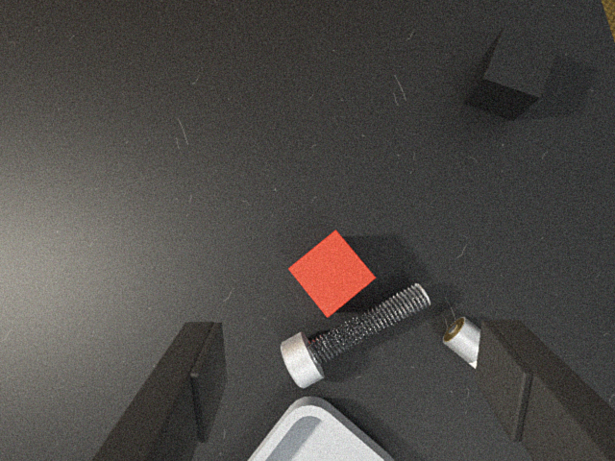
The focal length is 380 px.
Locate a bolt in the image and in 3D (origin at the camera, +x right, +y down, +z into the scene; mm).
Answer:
(313,353), at (5, 93, 288)

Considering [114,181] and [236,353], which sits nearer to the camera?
[236,353]

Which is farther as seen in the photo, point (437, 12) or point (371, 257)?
point (437, 12)

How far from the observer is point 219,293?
1.069ft

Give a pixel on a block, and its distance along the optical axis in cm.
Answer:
(332,273), 27.7 cm

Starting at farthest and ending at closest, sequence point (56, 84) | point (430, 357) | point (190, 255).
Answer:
point (56, 84) > point (190, 255) > point (430, 357)

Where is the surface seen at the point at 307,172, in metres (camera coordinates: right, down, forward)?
(0.000, -0.051, 0.334)

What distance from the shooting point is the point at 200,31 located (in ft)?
1.175

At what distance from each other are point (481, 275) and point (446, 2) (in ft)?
0.808

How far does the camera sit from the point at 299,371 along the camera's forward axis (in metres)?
0.277

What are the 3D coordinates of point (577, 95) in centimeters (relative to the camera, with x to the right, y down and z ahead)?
(23.2, -11.6, 32.9)

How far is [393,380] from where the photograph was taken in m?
0.308

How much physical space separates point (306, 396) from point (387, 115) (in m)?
0.248

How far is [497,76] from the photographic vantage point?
29.0cm

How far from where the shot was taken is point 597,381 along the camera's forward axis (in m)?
0.299

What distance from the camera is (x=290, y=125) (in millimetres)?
341

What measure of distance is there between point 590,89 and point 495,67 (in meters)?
0.107

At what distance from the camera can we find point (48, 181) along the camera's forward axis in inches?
13.71

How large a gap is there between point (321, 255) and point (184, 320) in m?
0.136
